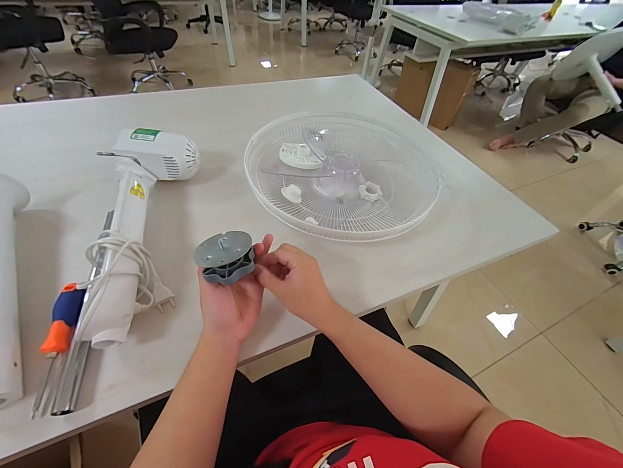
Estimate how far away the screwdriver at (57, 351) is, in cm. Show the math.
Edge pixels: (75, 283), (32, 419)
True size across the view ≈ 20.4 cm
Apparent size = √((75 − 32)² + (419 − 283)²) = 143 px
Focal length ≈ 260 px
Distance = focal length × true size / apparent size = 260 × 20.4 / 143 = 37.1 cm
